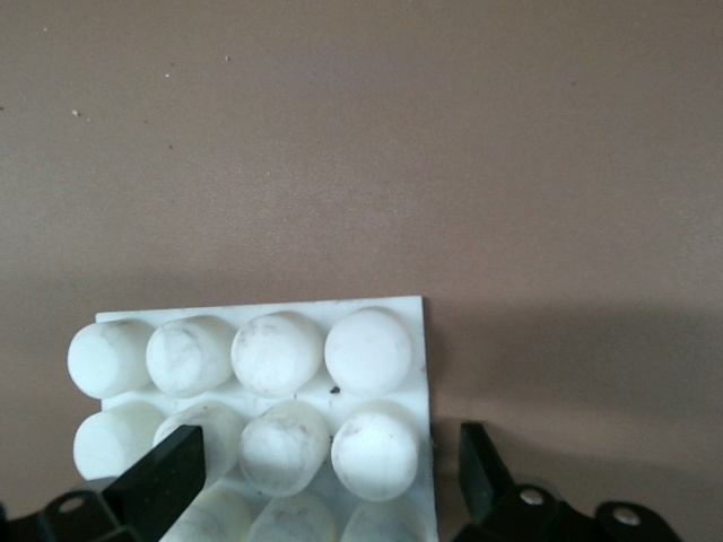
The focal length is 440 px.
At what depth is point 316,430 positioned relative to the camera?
15.0 cm

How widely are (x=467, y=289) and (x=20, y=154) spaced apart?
19.2 centimetres

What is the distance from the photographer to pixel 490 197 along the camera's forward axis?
146 millimetres

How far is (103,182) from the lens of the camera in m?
0.175

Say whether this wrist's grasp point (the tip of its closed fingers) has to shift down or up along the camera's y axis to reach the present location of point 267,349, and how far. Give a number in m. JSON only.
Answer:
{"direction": "up", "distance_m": 0.035}

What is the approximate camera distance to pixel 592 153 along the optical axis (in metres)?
0.140

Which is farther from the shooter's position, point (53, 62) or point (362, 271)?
point (53, 62)

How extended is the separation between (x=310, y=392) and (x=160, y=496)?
0.056 m

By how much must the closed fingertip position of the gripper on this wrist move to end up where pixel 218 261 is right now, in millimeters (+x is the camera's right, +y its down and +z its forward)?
(-45, -64, 3)

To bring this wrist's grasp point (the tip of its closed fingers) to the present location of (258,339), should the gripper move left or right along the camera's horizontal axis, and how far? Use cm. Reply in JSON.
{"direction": "left", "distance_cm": 2.4}

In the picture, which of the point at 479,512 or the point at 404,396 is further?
the point at 404,396

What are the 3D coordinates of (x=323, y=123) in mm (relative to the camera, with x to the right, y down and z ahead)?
(-15, -54, 157)

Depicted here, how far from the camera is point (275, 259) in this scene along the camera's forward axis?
162 millimetres

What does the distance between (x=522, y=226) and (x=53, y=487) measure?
0.706ft

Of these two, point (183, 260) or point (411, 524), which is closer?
point (411, 524)

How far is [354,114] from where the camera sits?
0.155 metres

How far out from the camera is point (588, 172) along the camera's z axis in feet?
0.461

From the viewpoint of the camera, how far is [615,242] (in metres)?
0.139

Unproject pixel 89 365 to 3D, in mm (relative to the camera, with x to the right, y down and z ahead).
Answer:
(-97, 33, 152)

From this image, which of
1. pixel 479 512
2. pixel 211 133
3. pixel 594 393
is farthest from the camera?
pixel 211 133

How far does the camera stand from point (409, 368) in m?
0.151

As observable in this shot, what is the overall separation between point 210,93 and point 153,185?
4.2cm

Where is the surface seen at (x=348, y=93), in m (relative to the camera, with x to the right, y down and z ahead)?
(-0.006, -0.064, 0.155)

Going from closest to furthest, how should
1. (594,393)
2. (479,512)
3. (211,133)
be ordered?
(479,512) < (594,393) < (211,133)

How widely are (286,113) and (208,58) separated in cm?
3.9

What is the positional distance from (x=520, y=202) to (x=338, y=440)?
0.323ft

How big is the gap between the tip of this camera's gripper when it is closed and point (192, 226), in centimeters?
9.5
